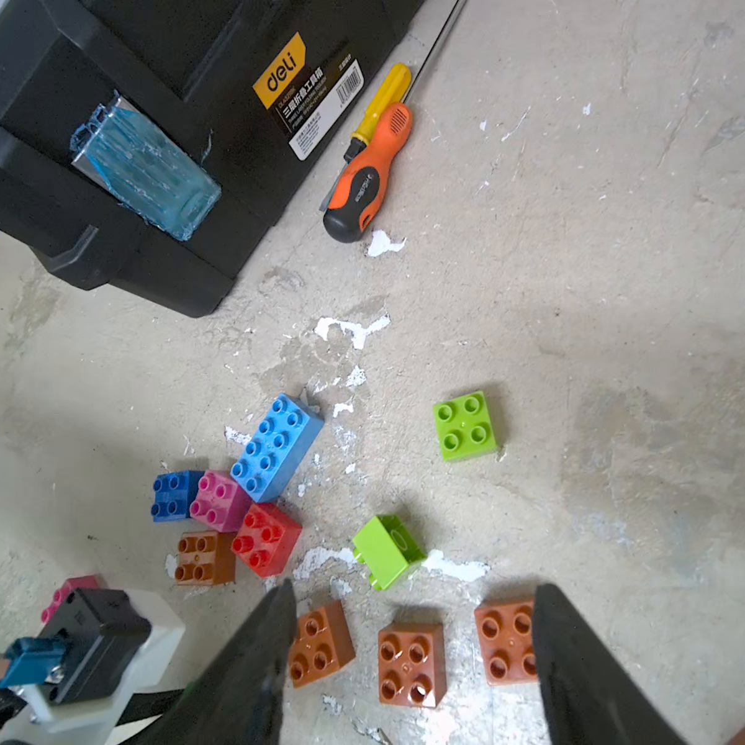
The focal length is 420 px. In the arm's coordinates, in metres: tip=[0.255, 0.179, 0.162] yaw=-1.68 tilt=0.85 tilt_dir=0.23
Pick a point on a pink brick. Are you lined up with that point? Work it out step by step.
Pink brick: at (223, 503)
Where the gripper would land, going straight down: (510, 558)
Gap right in the picture ≈ -0.188 m
Gap up in the picture ≈ 0.029 m
Picture right, in the arm's axes = (cos(yaw), sin(yaw)) = (cos(-1.68), sin(-1.68)) = (-0.109, -0.994)
Picture up, in the arm's axes = (-sin(yaw), cos(yaw)) = (0.994, -0.109)
Move = gap right × picture right + gap up × picture up = -0.188 × (-0.109, -0.994) + 0.029 × (0.994, -0.109) = (0.049, 0.184) m
Goal = tip + move = (0.255, 0.179) + (0.049, 0.184) = (0.304, 0.363) m
Distance to move = √(0.049² + 0.184²) = 0.190 m
Lined up (within 0.02 m)? 0.190 ≥ 0.02, so no
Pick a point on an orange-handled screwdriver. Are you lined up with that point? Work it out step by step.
Orange-handled screwdriver: at (359, 190)
Where the gripper would land, going straight down: (510, 558)
Gap right in the picture ≈ -0.084 m
Gap up in the picture ≈ 0.228 m
Picture right, in the arm's axes = (cos(yaw), sin(yaw)) = (cos(-1.68), sin(-1.68)) = (-0.109, -0.994)
Picture up, in the arm's axes = (-sin(yaw), cos(yaw)) = (0.994, -0.109)
Move = gap right × picture right + gap up × picture up = -0.084 × (-0.109, -0.994) + 0.228 × (0.994, -0.109) = (0.236, 0.059) m
Goal = tip + move = (0.255, 0.179) + (0.236, 0.059) = (0.491, 0.238) m
Distance to move = √(0.236² + 0.059²) = 0.243 m
Lined up (within 0.02 m)? 0.243 ≥ 0.02, so no
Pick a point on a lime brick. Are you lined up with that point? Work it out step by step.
Lime brick: at (463, 415)
Where the gripper would land, going straight down: (510, 558)
Gap right in the picture ≈ -0.019 m
Gap up in the picture ≈ 0.073 m
Picture right, in the arm's axes = (cos(yaw), sin(yaw)) = (cos(-1.68), sin(-1.68)) = (-0.109, -0.994)
Picture up, in the arm's axes = (-sin(yaw), cos(yaw)) = (0.994, -0.109)
Move = gap right × picture right + gap up × picture up = -0.019 × (-0.109, -0.994) + 0.073 × (0.994, -0.109) = (0.075, 0.011) m
Goal = tip + move = (0.255, 0.179) + (0.075, 0.011) = (0.330, 0.190) m
Distance to move = √(0.075² + 0.011²) = 0.076 m
Lined up (within 0.02 m)? 0.076 ≥ 0.02, so no
